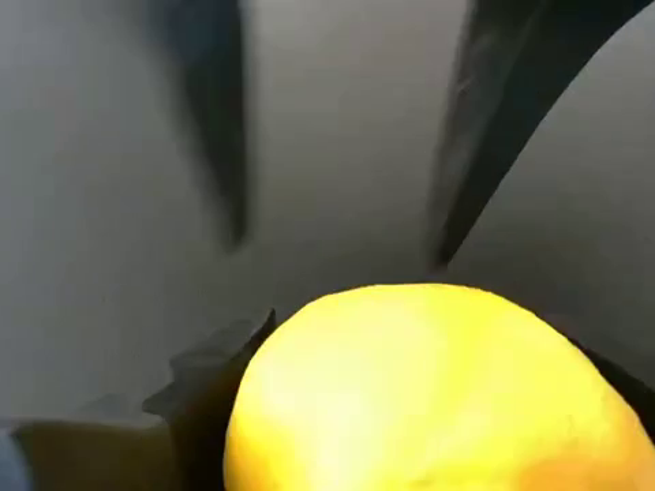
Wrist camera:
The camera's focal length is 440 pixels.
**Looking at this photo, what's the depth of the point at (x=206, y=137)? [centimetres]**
roughly 7.9 centimetres

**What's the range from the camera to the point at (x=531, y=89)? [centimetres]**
roughly 7.5 centimetres

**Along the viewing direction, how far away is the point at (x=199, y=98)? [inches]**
roughly 3.0 inches

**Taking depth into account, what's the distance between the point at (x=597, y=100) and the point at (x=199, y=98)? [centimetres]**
roughly 16.3 centimetres

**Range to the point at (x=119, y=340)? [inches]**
roughly 4.8 inches

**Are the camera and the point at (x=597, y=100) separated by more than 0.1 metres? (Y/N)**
Y

